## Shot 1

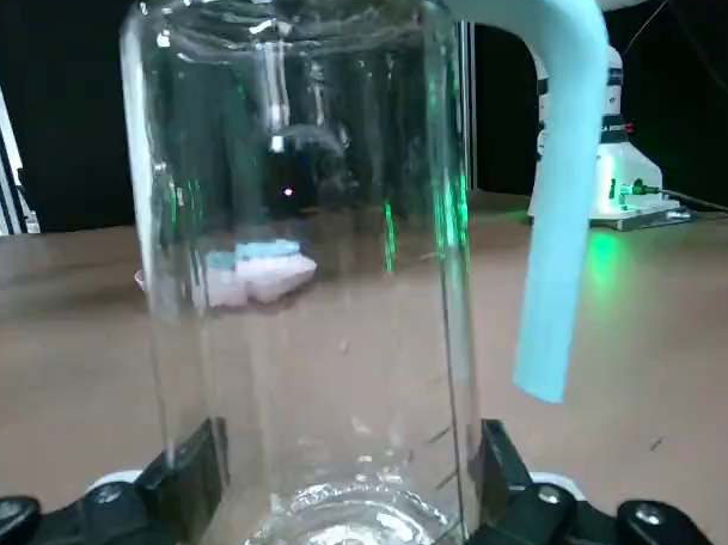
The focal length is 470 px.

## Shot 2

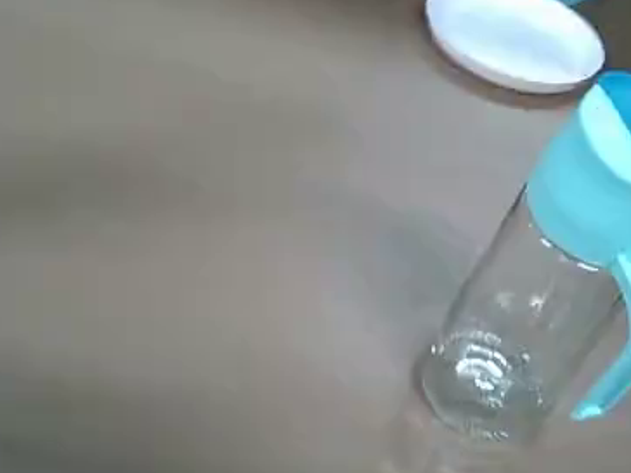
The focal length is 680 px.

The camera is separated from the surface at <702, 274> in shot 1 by 40.1 cm.
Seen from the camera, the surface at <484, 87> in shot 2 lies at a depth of 62.7 cm.
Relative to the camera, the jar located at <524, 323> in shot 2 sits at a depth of 31.4 cm.
